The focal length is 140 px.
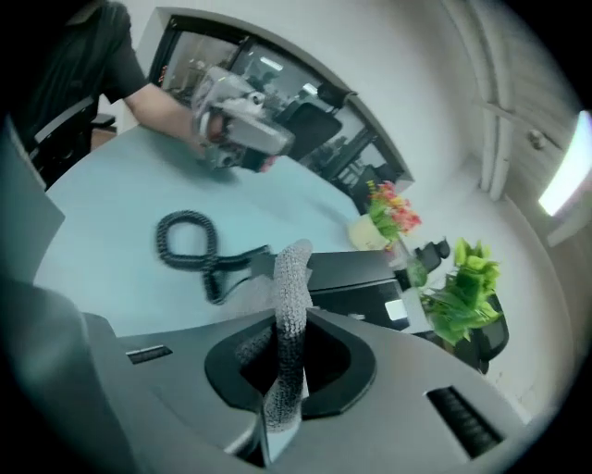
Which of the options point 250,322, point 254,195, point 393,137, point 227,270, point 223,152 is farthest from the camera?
point 393,137

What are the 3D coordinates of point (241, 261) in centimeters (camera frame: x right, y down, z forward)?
(-6.6, 2.9, 16.2)

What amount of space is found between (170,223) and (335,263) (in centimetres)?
20.9

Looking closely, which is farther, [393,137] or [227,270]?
[393,137]

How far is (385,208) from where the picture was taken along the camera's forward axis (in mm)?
355

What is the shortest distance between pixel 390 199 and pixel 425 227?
9.790 ft

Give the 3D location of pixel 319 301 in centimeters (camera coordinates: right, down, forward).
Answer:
(2.5, 6.8, 14.0)

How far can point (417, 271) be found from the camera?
254mm

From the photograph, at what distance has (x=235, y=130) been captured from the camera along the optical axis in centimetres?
15.0

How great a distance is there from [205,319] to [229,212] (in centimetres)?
15.7

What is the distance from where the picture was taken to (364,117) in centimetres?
145.2

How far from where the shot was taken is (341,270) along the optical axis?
0.167 metres

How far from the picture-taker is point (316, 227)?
34.2 cm

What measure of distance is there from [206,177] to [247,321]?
10.08 inches

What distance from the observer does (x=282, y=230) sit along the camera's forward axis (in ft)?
0.853

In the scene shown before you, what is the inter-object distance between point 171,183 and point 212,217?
0.305 ft

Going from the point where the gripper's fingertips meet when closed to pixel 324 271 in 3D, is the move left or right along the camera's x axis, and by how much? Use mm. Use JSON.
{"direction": "right", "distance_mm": 40}

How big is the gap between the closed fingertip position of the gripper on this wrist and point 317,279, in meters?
0.057

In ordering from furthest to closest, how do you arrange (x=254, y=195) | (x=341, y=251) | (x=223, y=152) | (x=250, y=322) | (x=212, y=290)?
1. (x=341, y=251)
2. (x=254, y=195)
3. (x=223, y=152)
4. (x=212, y=290)
5. (x=250, y=322)

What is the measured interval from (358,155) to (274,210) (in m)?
2.194

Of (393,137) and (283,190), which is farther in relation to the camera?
(393,137)

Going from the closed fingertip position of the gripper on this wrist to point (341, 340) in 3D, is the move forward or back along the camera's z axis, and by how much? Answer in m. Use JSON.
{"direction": "back", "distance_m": 0.041}

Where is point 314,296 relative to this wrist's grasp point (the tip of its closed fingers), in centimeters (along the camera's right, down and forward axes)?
(2.7, 1.0, 3.5)

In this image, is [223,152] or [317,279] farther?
[223,152]

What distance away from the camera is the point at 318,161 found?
2.086m

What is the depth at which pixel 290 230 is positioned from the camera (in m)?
0.276

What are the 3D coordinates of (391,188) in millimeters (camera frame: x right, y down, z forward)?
(265, -136, 332)
